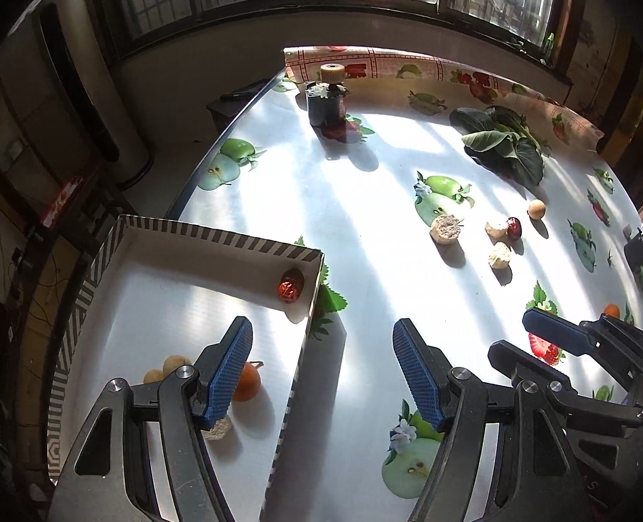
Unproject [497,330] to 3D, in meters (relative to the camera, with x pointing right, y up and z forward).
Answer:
(0.166, -0.066, 0.195)

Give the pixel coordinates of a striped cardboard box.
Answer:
[224,238]

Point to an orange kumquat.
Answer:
(247, 383)

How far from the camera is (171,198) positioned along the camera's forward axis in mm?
1323

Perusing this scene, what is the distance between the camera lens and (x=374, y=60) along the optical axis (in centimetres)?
33.9

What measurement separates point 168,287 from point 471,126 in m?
0.489

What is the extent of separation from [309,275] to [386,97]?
1.253 ft

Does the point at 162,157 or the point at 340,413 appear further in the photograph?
the point at 162,157

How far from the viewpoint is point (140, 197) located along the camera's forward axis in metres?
1.345

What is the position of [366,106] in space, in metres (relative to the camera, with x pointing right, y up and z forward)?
(0.075, 0.259, 0.373)

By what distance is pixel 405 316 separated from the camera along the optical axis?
8.22 inches

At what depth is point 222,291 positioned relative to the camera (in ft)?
0.701

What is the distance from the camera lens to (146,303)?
8.00 inches

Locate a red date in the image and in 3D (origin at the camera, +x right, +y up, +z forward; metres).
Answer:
(290, 285), at (-0.025, -0.019, 0.201)

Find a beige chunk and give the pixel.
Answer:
(217, 431)

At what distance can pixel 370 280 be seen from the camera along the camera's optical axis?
0.226 meters

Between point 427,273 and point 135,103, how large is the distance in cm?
198.1

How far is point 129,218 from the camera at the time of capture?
0.212 m

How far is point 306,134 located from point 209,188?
0.157 metres

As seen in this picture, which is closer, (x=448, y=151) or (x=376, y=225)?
(x=376, y=225)

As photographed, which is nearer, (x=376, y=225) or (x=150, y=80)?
(x=376, y=225)
